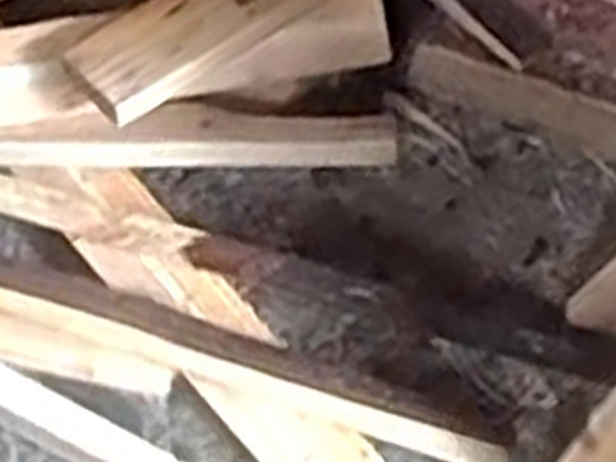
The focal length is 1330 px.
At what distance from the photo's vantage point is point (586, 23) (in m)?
0.781

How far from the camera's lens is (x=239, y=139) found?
2.396 feet

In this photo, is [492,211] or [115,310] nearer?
[115,310]

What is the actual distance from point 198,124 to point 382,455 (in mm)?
207

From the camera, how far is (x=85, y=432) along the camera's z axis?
0.664 metres

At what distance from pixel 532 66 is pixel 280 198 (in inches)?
6.45

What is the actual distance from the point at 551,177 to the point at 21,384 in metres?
0.342

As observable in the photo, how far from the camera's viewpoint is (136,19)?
2.321ft

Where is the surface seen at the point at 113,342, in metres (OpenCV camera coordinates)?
(-0.102, 0.059, 0.693)

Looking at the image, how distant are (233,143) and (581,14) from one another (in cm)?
22.3

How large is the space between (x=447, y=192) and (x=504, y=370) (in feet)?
0.372

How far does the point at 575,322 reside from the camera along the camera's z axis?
754 mm

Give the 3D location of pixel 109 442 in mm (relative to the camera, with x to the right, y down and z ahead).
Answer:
(-100, 106, 665)

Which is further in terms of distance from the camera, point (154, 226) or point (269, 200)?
point (269, 200)

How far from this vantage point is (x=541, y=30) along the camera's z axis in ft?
2.551

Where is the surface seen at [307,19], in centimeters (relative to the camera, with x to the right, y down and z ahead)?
(-0.1, -11.8, 74.5)

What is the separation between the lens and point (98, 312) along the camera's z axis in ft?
2.237

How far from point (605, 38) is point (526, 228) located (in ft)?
0.389

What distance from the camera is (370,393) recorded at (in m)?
0.706

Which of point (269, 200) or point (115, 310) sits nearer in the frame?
point (115, 310)

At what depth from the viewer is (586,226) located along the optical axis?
792 millimetres
